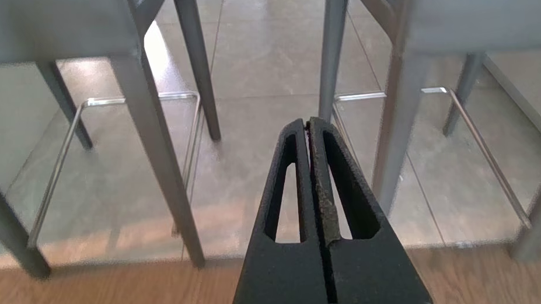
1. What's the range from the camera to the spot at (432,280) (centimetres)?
80.8 cm
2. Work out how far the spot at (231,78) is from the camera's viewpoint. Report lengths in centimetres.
140.7 cm
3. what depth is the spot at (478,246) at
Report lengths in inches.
33.9 in
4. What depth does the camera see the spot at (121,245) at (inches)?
35.6 in
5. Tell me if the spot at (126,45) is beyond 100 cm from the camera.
no
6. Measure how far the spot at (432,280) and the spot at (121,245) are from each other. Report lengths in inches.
28.2 in
